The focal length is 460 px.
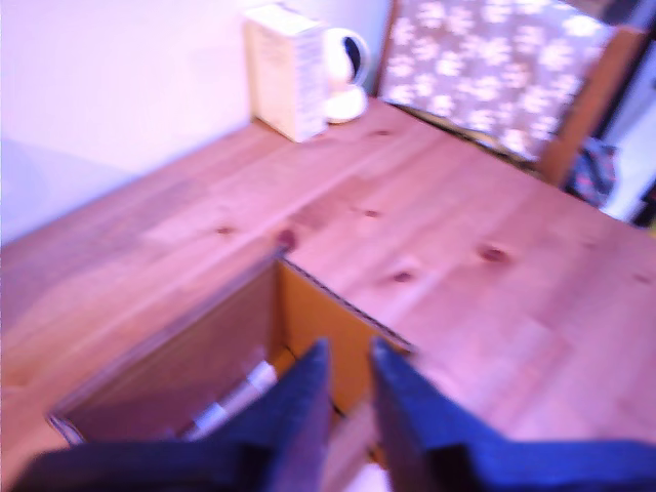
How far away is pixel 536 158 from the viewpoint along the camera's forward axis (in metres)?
0.61

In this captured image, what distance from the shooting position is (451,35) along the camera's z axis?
0.61 metres

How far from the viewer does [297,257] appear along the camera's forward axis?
503 millimetres

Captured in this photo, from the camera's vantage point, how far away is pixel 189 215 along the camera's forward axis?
54.3 centimetres

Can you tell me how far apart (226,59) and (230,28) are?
3.7cm

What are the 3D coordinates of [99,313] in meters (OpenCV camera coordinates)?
(-0.225, 0.062, 0.453)

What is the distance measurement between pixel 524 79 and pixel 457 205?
0.18 meters

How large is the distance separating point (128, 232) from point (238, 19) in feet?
0.91

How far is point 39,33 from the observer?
0.41 meters

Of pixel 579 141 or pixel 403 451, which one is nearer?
pixel 403 451

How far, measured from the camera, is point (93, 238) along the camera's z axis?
1.696 feet

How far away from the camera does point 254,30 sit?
0.55 m

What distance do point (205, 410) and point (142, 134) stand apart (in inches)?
13.41

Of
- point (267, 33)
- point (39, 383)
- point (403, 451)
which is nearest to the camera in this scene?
point (403, 451)

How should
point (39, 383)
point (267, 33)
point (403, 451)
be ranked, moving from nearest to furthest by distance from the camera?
point (403, 451) < point (39, 383) < point (267, 33)

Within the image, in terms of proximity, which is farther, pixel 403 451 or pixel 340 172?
pixel 340 172

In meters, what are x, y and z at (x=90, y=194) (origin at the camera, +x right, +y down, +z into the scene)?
(-0.280, -0.065, 0.543)

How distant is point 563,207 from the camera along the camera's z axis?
55.9 centimetres

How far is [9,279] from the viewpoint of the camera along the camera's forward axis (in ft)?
1.57

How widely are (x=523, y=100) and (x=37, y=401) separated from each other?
0.62 metres

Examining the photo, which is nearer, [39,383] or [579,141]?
[39,383]

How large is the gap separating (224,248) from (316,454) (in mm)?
429

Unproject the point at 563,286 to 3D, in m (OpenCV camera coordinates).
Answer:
(0.240, 0.038, 0.481)
